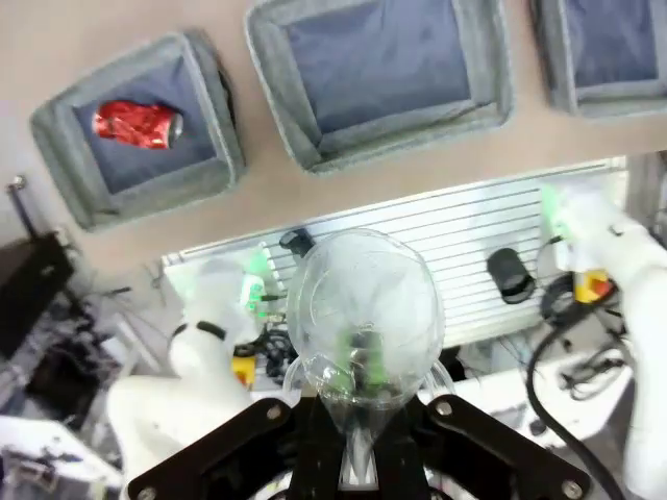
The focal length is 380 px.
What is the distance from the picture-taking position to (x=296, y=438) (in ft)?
0.328

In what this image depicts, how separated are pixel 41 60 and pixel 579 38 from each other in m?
0.810

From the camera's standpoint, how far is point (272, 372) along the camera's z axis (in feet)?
3.158

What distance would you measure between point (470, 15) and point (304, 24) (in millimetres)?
210

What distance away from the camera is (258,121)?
19.14 inches

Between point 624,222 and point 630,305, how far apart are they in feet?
0.672

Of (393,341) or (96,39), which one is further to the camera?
(96,39)

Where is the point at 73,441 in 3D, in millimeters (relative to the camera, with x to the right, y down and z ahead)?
(-1210, 848, 1278)

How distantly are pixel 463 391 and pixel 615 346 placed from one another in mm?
453

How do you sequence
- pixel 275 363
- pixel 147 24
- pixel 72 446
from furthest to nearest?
1. pixel 72 446
2. pixel 275 363
3. pixel 147 24

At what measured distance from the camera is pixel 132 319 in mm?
1961

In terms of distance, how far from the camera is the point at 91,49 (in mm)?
405

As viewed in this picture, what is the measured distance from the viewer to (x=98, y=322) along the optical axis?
1970mm

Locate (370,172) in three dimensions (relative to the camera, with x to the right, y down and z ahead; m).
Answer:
(0.048, -0.120, 0.531)

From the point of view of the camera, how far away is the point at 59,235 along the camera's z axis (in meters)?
1.599

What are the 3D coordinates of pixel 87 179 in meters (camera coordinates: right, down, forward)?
(-0.403, -0.123, 0.507)

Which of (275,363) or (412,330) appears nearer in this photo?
(412,330)

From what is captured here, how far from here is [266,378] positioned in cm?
99.6

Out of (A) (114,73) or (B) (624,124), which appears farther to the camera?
(B) (624,124)

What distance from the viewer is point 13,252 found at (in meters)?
1.442

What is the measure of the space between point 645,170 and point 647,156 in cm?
7.5

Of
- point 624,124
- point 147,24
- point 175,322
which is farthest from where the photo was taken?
point 175,322

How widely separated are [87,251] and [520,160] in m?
0.768
